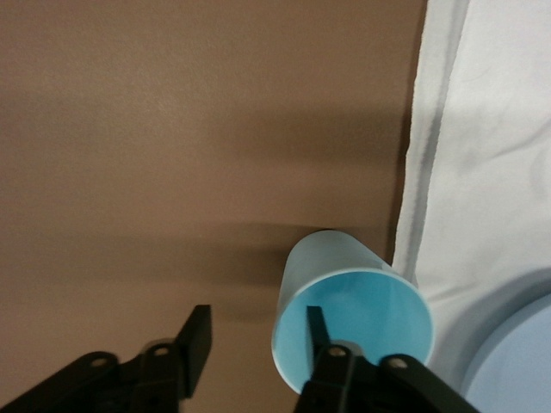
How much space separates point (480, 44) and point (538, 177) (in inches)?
3.76

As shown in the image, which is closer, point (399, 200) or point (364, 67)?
point (364, 67)

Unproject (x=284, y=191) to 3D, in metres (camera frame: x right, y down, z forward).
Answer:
(0.004, -0.012, 0.221)

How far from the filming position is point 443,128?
210 millimetres

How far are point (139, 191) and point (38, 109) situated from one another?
0.08 m

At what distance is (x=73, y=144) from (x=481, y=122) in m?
0.26

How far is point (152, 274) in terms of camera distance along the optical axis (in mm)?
234

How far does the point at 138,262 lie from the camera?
0.23 meters

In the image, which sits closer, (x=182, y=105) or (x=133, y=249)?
(x=182, y=105)

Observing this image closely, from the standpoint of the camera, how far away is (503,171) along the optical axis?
0.22 meters

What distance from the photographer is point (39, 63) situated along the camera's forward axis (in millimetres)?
197

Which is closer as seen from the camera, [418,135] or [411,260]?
[418,135]

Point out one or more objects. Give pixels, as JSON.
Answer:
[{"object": "blue cup", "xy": [340, 275]}]

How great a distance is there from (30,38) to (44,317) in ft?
0.61

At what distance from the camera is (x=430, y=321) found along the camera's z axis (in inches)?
6.14

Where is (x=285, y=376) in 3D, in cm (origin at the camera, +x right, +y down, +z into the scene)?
(0.3, 7.8, 15.5)

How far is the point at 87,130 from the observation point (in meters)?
0.21

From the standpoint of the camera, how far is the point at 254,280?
0.24 m
